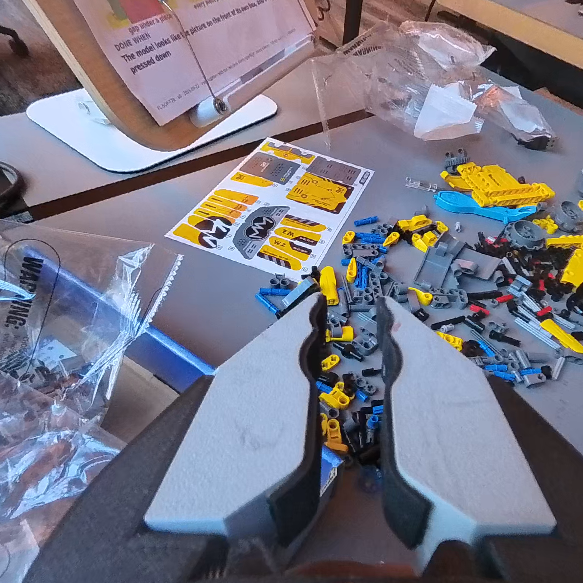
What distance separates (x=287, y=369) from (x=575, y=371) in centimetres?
28.0

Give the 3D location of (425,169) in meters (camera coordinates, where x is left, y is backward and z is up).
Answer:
(-0.159, -0.447, 0.134)

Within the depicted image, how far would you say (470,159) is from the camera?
46.6 cm

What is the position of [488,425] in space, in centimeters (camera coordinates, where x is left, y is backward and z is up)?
(-4.1, -7.3, -2.8)

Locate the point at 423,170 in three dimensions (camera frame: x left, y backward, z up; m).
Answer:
(-0.156, -0.446, 0.133)

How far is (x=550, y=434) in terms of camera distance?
6.8 cm

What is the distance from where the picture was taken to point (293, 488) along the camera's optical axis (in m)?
0.067

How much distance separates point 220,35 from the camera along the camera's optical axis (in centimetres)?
37.7

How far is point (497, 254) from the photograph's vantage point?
1.127 ft

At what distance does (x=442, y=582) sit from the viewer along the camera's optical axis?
0.045 m

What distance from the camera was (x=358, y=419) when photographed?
0.771 feet

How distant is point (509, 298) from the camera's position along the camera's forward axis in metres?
0.308

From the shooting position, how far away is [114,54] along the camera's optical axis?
0.305m
